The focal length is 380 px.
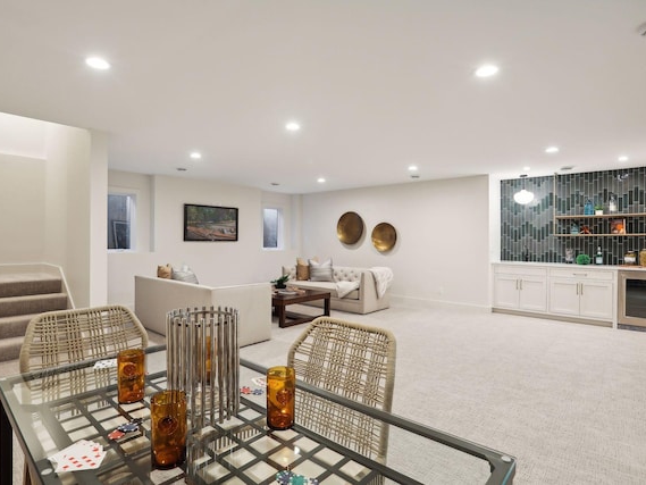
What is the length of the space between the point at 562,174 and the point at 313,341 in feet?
21.1

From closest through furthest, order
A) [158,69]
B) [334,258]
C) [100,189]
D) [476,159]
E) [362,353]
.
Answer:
[362,353], [158,69], [100,189], [476,159], [334,258]

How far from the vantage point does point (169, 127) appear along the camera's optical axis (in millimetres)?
3785

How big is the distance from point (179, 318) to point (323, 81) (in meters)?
2.12

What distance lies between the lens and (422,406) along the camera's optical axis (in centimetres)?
286

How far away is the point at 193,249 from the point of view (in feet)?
23.2

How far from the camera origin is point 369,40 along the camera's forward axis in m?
2.12

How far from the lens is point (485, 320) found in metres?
5.92

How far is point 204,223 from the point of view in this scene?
7238mm

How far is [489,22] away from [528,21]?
0.62ft

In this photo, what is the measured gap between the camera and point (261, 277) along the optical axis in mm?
8308

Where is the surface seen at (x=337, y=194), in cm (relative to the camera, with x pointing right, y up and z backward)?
(33, 107, -854)

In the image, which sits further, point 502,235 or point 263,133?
point 502,235

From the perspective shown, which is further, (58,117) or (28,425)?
(58,117)

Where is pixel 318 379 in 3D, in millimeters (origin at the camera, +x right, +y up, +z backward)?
(-19, -557, -1541)

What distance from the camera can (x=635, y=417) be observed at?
2.77 metres

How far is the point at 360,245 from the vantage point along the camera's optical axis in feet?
26.8

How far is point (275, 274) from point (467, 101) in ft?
20.5

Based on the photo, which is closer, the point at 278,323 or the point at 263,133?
the point at 263,133

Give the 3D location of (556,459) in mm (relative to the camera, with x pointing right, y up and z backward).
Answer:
(1339, -1243, -2217)

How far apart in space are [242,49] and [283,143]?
2214 mm

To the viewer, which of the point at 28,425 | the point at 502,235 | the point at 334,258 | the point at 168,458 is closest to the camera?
the point at 168,458

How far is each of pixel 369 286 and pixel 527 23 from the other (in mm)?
4810
